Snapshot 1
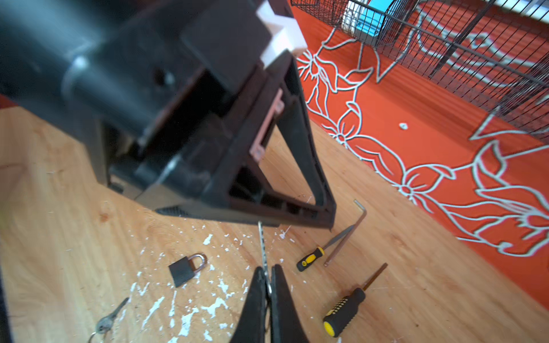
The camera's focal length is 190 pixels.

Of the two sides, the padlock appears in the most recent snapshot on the left.
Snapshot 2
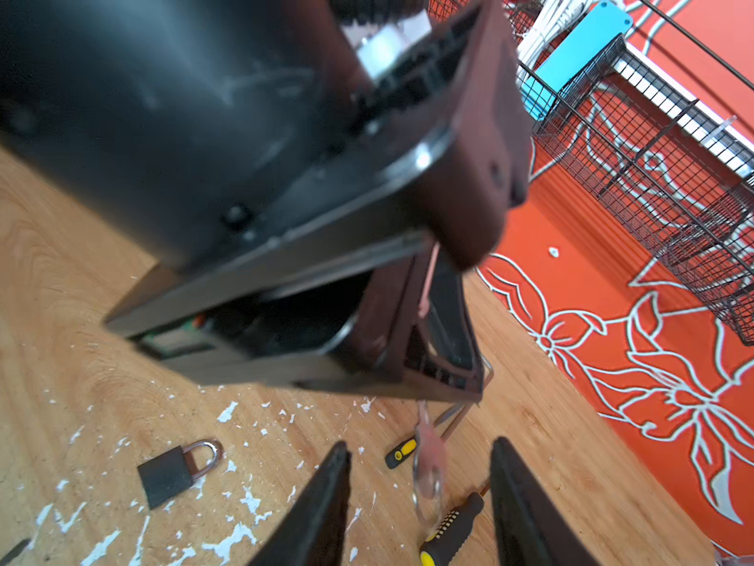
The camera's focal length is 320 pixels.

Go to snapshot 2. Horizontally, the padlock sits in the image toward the left.
